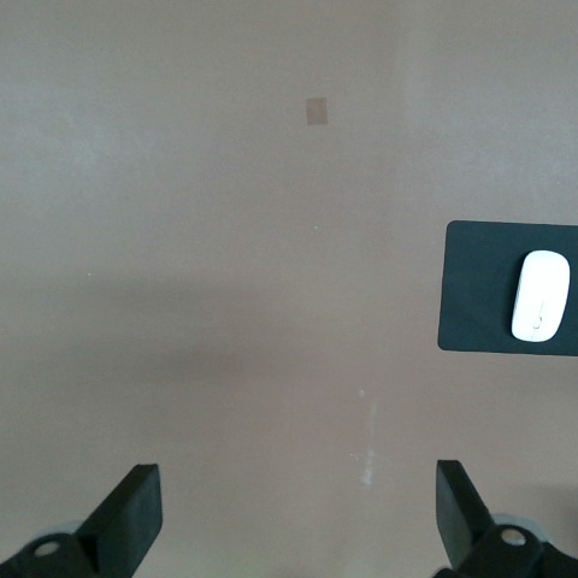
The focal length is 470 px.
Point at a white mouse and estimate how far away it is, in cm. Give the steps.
Position in the image: (544, 279)
Edge pixels: (532, 341), (550, 252)
Apparent span = √((550 − 532)² + (341 − 252)²) = 91 px
Actual span ≈ 11.0 cm
Depth = focal length × actual span / apparent span = 470 × 11.0 / 91 = 56.8 cm
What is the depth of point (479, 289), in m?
0.578
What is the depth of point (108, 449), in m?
0.628
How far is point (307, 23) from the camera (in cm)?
53.0
